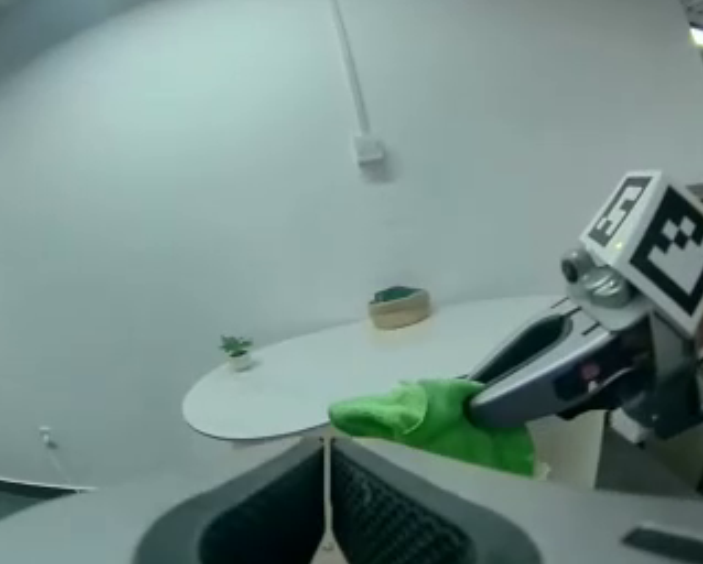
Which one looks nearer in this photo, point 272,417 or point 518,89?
point 272,417

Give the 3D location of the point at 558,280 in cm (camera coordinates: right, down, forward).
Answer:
(80.9, 0.0, 119.9)

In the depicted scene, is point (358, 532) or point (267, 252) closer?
point (358, 532)

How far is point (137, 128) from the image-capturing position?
104.3 cm

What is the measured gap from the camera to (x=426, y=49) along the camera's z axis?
105.6 centimetres

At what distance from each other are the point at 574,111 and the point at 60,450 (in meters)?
2.807

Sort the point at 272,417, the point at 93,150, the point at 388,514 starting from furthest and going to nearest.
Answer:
the point at 93,150 > the point at 272,417 > the point at 388,514

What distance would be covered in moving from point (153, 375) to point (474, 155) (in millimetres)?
1500

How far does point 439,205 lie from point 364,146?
333 millimetres

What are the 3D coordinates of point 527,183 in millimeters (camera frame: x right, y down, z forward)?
(661, -359, 1142)

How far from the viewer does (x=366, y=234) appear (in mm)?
1142

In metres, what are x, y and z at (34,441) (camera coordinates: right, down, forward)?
(-1.639, 0.869, 1.205)

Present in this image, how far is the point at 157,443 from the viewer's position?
1227 mm

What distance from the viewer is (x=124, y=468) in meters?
1.240

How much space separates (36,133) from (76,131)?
0.822 feet

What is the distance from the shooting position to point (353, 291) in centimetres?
116.7

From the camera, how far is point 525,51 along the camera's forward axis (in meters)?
1.069

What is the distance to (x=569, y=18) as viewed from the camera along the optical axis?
1.051 m

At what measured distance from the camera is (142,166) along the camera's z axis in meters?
1.066

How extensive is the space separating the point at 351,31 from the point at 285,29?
0.804 feet

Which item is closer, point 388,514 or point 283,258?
point 388,514

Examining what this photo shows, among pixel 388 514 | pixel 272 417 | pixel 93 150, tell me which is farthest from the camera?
pixel 93 150

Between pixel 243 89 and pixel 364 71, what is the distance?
0.442 metres
